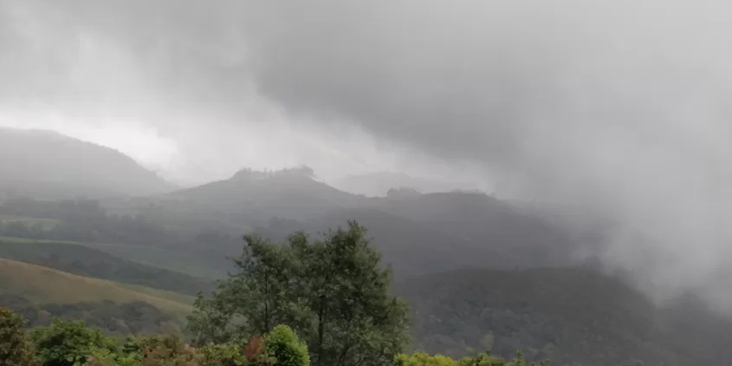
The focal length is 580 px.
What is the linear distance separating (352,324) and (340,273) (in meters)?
2.98

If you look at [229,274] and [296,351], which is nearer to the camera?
[296,351]

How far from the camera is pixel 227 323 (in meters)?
34.2

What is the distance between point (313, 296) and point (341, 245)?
3.30 m

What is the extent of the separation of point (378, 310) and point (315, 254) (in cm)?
485

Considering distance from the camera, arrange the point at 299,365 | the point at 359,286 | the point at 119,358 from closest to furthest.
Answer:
the point at 299,365, the point at 119,358, the point at 359,286

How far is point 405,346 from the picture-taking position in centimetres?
3324

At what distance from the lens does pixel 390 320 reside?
110 feet

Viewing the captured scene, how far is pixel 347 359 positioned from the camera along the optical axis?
3258 cm

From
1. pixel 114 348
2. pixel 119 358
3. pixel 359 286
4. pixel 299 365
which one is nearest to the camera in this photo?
pixel 299 365

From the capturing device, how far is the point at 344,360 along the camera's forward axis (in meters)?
32.4

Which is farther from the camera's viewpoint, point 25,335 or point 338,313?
point 338,313

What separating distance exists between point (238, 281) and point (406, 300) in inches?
391

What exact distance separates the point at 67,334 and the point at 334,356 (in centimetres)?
1332

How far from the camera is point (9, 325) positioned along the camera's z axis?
19.8m

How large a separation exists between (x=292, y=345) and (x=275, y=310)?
17.5m

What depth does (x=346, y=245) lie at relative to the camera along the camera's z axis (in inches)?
1301

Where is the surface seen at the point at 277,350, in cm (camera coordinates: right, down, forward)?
(-235, 461, 1589)

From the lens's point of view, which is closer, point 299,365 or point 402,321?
point 299,365

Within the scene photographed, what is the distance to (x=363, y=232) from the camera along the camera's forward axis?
114 feet

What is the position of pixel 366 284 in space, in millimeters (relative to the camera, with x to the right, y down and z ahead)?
(85, 5909, 33157)

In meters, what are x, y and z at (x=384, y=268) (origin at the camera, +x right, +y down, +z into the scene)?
(1.22, 5.44, 35.91)

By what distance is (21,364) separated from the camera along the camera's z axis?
1966 centimetres
